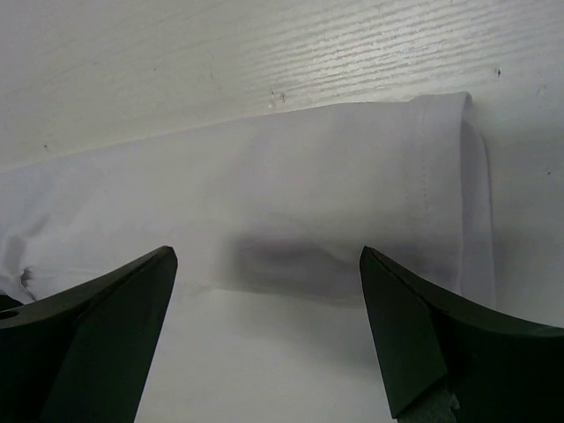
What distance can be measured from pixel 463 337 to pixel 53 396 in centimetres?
8.5

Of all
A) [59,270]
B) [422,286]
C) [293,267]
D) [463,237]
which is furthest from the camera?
[59,270]

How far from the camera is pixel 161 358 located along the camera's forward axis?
262 millimetres

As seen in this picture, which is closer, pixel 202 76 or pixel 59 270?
pixel 202 76

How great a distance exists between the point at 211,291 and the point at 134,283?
0.379ft

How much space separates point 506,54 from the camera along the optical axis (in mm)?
127

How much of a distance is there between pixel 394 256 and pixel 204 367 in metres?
0.163

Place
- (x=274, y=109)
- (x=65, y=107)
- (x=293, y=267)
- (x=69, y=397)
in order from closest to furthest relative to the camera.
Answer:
1. (x=69, y=397)
2. (x=274, y=109)
3. (x=293, y=267)
4. (x=65, y=107)

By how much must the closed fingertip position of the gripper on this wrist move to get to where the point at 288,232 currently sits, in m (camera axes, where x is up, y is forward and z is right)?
(0.008, 0.037, 0.010)

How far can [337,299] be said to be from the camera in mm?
186

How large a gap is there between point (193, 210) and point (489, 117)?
158 millimetres

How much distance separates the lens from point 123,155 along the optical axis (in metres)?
0.219

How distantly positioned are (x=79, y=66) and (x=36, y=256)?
171 millimetres

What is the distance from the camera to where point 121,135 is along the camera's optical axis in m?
0.215

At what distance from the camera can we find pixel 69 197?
25.2cm

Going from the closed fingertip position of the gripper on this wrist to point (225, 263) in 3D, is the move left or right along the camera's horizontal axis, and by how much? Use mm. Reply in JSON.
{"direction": "left", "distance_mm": 28}

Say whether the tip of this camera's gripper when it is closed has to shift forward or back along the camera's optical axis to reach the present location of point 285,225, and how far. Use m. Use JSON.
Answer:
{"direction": "forward", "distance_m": 0.036}

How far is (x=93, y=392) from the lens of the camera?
0.281 feet

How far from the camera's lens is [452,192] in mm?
142

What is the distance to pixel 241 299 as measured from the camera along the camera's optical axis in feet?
0.698

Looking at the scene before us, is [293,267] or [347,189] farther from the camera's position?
[293,267]

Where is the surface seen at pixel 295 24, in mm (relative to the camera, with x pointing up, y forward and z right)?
(87, 154, 6)

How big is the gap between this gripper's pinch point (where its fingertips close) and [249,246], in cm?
5.1

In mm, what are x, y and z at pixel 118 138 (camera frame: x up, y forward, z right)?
(49, 216, -103)

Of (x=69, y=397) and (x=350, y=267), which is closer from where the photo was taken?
(x=69, y=397)

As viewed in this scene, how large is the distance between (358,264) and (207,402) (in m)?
0.168

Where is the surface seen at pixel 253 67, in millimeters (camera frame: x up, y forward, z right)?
(73, 168, -14)
